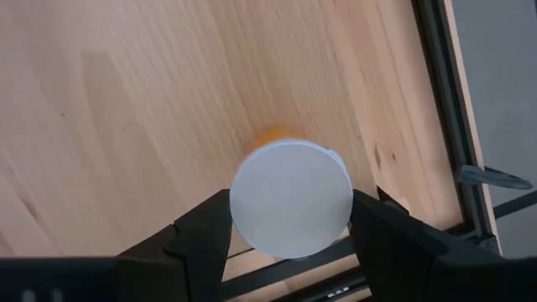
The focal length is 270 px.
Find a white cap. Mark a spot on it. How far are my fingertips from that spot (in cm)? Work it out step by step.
Where the fingertips would meet: pixel (292, 199), depth ≈ 10.9 cm
White cap: pixel (291, 187), depth ≈ 9.5 cm
Ahead = object depth − fingertip depth = 9.5 − 10.9 = -1.4 cm
Right of the fingertips ≈ -0.2 cm
Down from the fingertips ≈ -0.6 cm
Total distance = √(ahead² + right² + down²) = √((-1.4)² + (-0.2)² + (-0.6)²) = 1.5 cm
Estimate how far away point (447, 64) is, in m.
0.288
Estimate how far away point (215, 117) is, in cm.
15.5
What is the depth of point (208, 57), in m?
0.147
